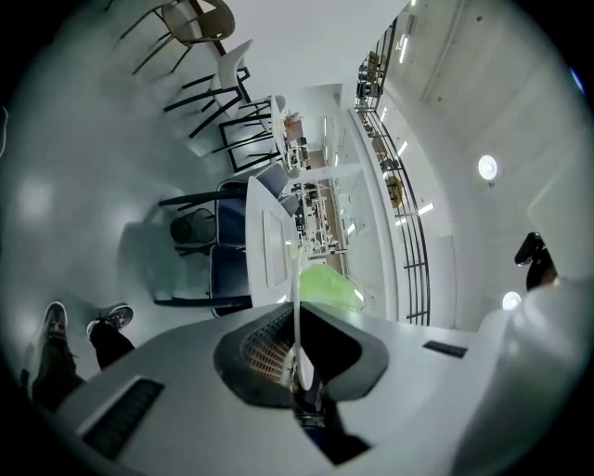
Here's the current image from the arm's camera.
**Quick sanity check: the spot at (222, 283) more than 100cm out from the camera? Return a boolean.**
false

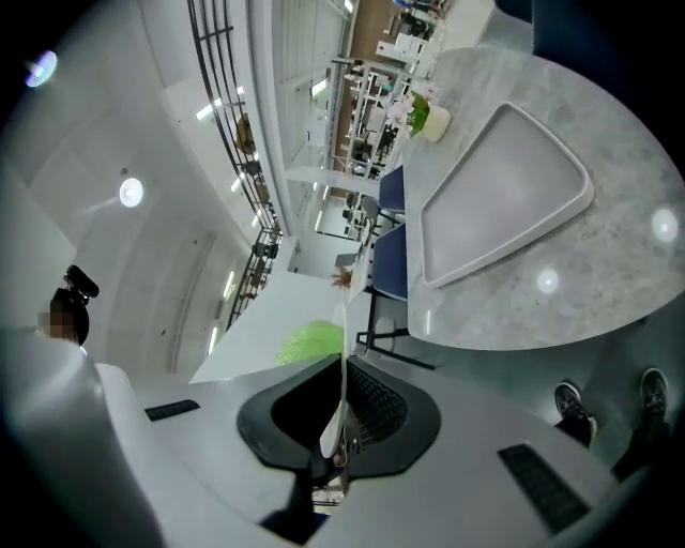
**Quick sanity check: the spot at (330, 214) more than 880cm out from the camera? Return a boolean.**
false

